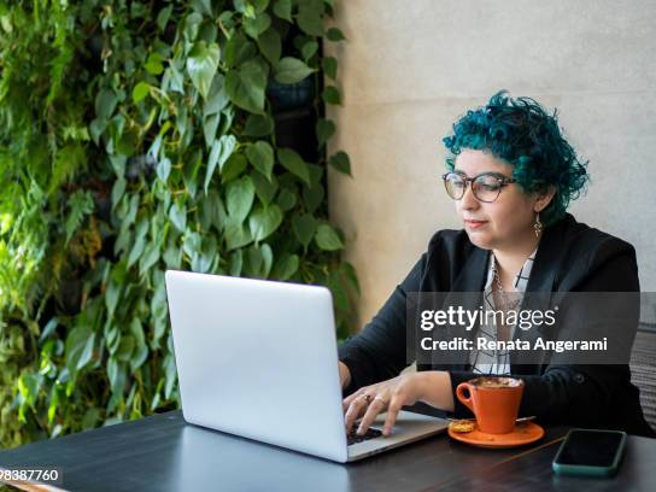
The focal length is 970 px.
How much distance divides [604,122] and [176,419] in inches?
53.0

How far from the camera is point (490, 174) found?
6.81 feet

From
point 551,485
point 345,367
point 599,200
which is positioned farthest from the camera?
point 599,200

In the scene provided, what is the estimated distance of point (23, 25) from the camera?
3.15 metres

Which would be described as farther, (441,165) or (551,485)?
(441,165)

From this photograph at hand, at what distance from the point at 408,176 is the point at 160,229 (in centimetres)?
79

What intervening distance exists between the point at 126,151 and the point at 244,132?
1.44 feet

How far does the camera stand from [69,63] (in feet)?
10.6

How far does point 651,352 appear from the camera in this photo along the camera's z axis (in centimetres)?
226

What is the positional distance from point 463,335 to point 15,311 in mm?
1781

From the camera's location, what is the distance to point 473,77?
2704 millimetres

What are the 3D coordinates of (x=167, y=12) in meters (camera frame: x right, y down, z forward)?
(-0.50, -0.73, 3.02)

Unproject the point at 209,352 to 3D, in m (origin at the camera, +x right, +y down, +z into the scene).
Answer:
(-0.20, 0.18, 1.67)

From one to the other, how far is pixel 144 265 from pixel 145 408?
50cm

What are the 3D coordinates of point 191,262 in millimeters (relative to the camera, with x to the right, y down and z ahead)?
(-421, 50, 2982)

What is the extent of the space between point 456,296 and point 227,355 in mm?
745

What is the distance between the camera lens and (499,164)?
6.84 feet

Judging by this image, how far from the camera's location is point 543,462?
147cm

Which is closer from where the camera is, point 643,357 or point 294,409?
point 294,409

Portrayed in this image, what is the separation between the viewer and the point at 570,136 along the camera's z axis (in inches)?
99.5

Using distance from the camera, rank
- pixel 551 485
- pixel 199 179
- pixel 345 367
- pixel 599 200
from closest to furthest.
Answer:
pixel 551 485 → pixel 345 367 → pixel 599 200 → pixel 199 179

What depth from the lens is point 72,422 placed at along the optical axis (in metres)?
3.32
